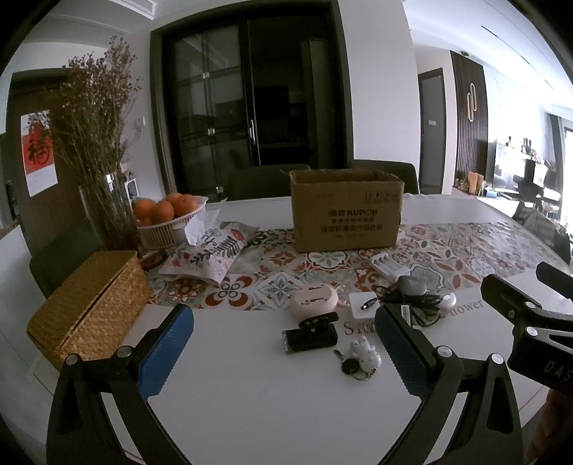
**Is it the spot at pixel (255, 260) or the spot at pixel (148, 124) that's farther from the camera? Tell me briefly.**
Probably the spot at pixel (148, 124).

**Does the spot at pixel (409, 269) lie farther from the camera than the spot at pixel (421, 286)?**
yes

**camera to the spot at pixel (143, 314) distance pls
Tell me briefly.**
I'd estimate 32.5 cm.

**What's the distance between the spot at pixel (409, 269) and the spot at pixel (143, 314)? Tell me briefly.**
approx 49.5 cm

